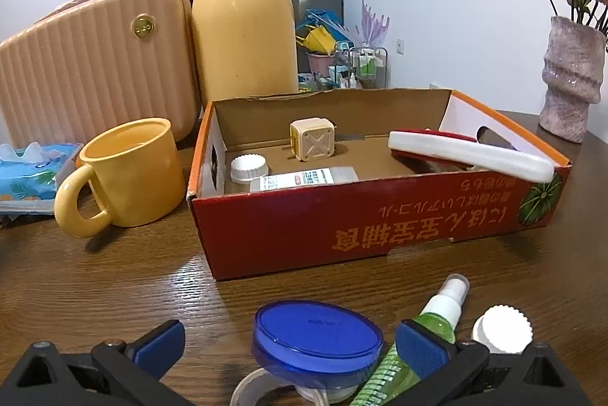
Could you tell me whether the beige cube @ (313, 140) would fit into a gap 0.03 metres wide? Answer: No.
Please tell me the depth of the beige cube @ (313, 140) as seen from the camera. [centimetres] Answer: ~35.1 centimetres.
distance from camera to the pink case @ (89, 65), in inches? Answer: ~12.5 inches.
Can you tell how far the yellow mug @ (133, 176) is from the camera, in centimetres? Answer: ~26.1 centimetres.
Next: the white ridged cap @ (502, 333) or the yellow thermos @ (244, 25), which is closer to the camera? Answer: The white ridged cap.
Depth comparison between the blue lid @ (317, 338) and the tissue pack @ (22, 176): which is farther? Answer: The tissue pack.
